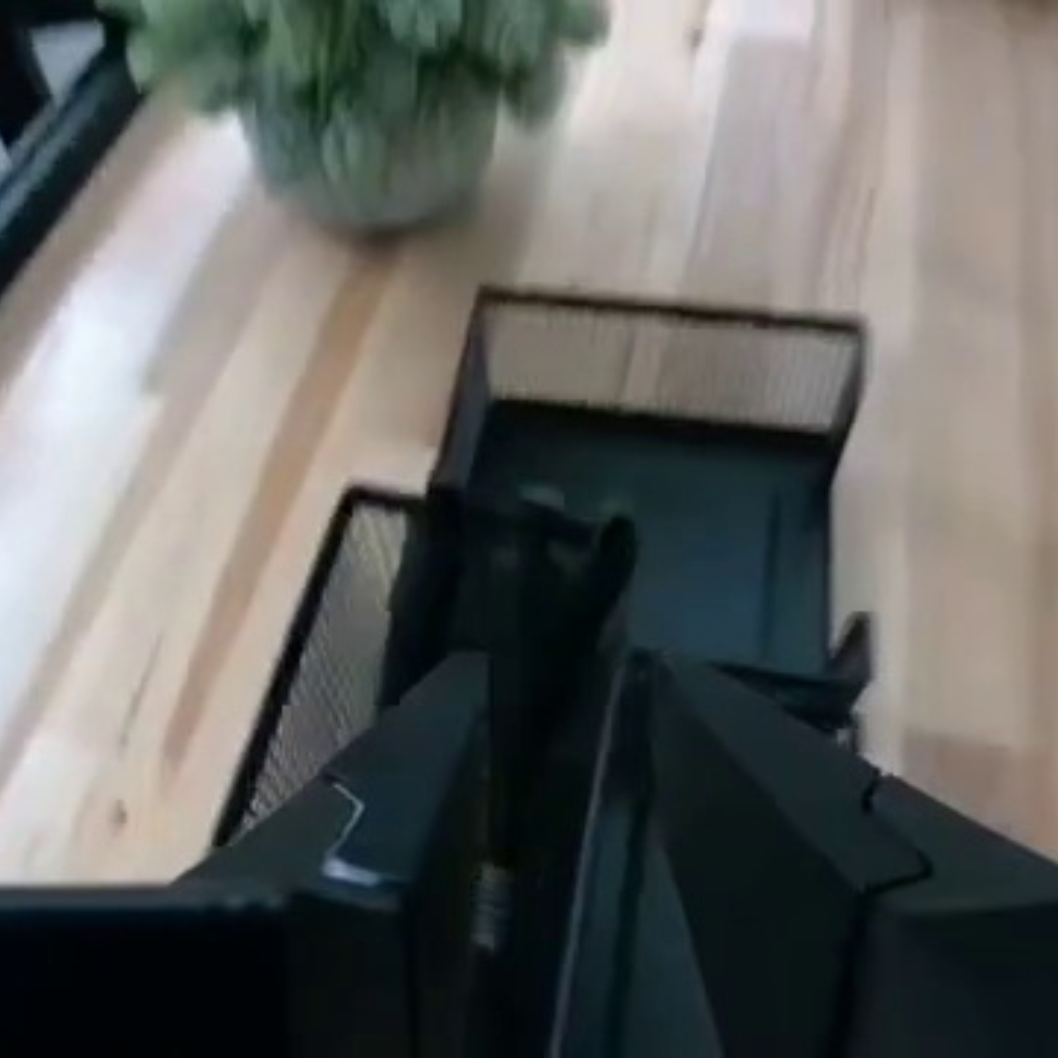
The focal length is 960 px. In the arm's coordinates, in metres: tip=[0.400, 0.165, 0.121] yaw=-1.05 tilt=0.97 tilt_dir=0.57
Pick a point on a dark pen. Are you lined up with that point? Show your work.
Dark pen: pixel (551, 630)
Spot straight below the gripper: (597, 946)
Offset right in the image ≈ -0.005 m
Offset up in the image ≈ 0.032 m
Image right, in the arm's axes = (cos(yaw), sin(yaw)) = (cos(-1.05), sin(-1.05)) = (0.498, -0.867)
Image up, in the arm's axes = (-sin(yaw), cos(yaw)) = (0.867, 0.498)
Move = offset right * image right + offset up * image up = -0.005 * (0.498, -0.867) + 0.032 * (0.867, 0.498) = (0.025, 0.020) m
New position = tip + move = (0.400, 0.165) + (0.025, 0.020) = (0.425, 0.185) m
Length of the move = sqrt(0.025^2 + 0.020^2) = 0.032 m
Lined up (within 0.02 m)? 0.032 >= 0.02, so no
